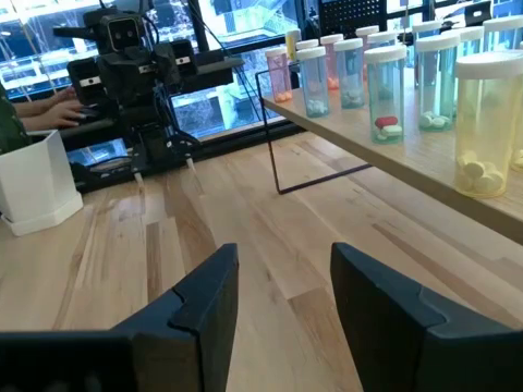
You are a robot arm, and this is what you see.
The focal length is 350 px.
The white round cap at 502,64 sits 0.116 m from the gripper's fingertips.
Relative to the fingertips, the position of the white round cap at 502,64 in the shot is higher.
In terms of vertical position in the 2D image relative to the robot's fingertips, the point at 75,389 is further down.
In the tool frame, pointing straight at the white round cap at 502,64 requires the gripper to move up.
